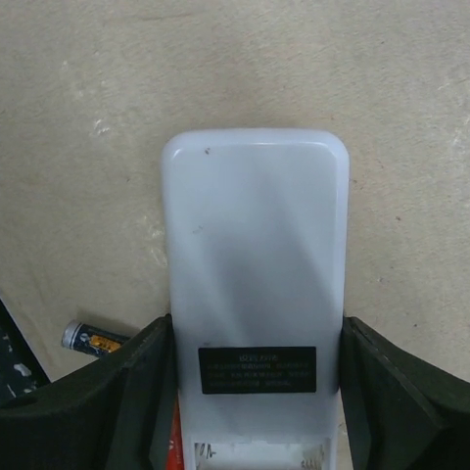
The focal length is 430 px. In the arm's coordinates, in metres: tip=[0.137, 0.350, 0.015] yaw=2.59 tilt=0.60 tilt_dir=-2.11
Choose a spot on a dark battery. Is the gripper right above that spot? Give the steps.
Dark battery: pixel (85, 338)
Where the gripper would land: (259, 316)
Error right in the image: about -0.062 m
Error up in the image: about -0.010 m
Image right, in the arm's axes = (cos(yaw), sin(yaw)) = (cos(2.59), sin(2.59)) = (-0.852, 0.524)
Image up, in the arm's axes = (-sin(yaw), cos(yaw)) = (-0.524, -0.852)
Move = error right * image right + error up * image up = -0.062 * (-0.852, 0.524) + (-0.010) * (-0.524, -0.852) = (0.058, -0.024) m
Target = tip + move = (0.137, 0.350) + (0.058, -0.024) = (0.195, 0.326) m
Distance to move = sqrt(0.058^2 + (-0.024)^2) = 0.063 m
Lined up (within 0.02 m)? 0.063 >= 0.02, so no
